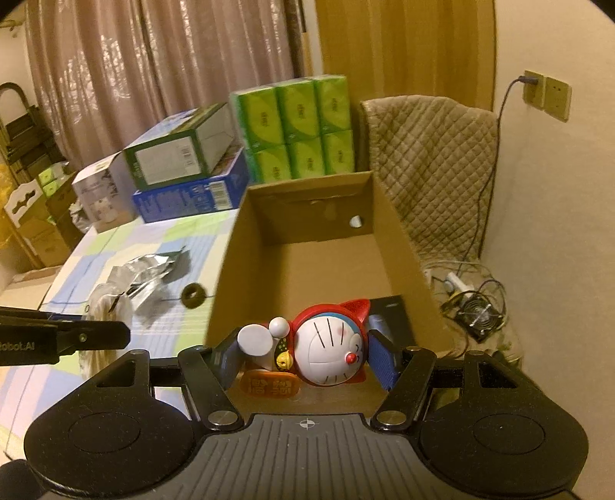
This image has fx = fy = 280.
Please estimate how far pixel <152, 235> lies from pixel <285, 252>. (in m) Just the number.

0.362

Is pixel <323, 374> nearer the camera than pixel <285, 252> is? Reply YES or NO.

YES

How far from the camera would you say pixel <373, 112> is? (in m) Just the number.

0.617

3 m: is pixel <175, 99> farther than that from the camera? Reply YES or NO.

NO

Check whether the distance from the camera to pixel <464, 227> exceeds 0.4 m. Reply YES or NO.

YES

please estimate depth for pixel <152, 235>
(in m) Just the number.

0.633

